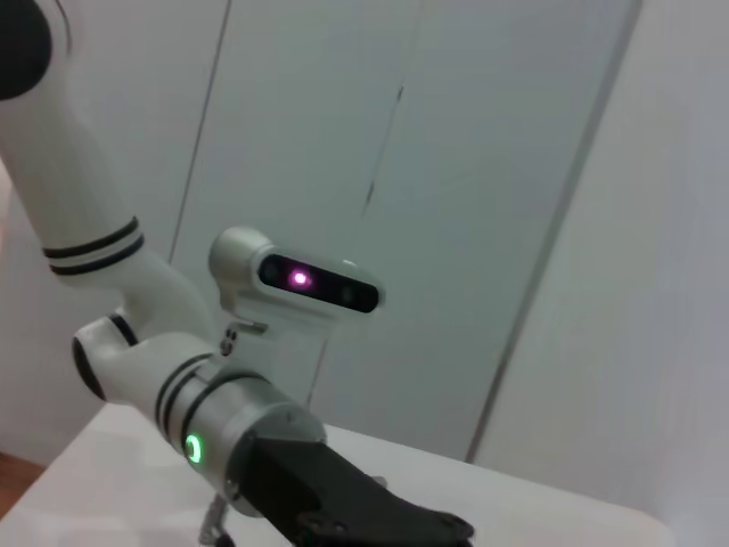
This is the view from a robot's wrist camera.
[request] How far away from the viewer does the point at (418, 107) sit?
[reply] 1.39 meters from the camera.
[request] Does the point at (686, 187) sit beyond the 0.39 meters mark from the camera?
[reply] Yes
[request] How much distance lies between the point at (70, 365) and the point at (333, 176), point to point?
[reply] Approximately 0.75 meters.
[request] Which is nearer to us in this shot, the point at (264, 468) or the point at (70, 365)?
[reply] That's the point at (264, 468).
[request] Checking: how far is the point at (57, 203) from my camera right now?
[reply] The point at (57, 203) sits about 0.38 meters away.
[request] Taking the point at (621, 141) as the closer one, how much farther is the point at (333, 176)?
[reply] About 0.22 meters further away.
